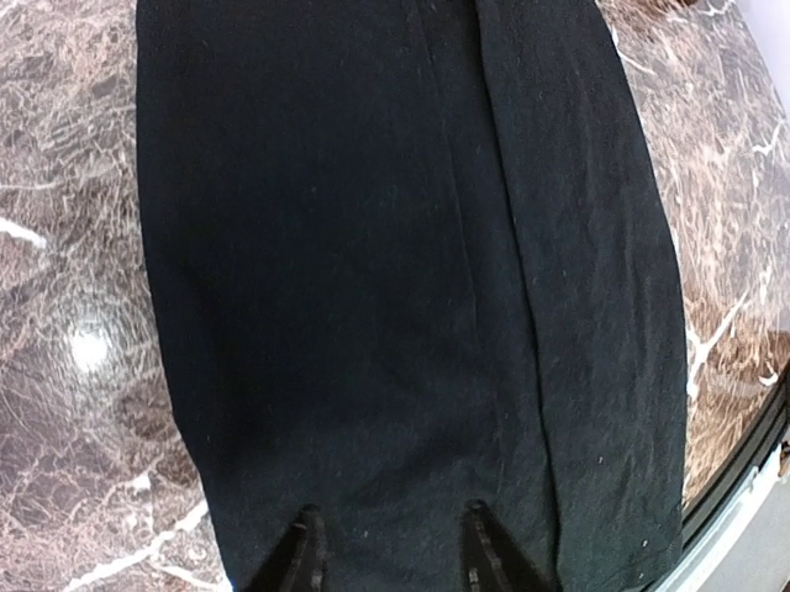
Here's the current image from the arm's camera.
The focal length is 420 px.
Measured at the fingertips, my distance to the black cloth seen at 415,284 is 98 millimetres.
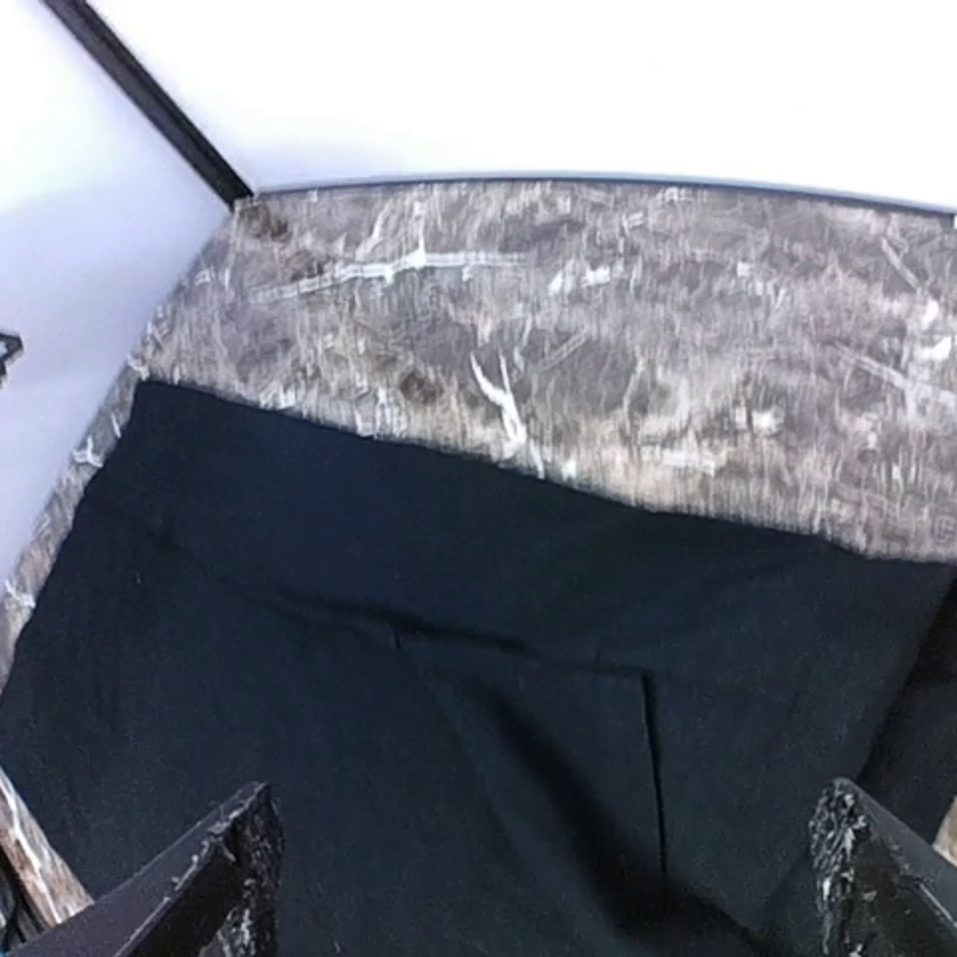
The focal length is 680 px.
Measured at the fingertips, my distance to the black cloth seen at 547,718 is 218 millimetres.
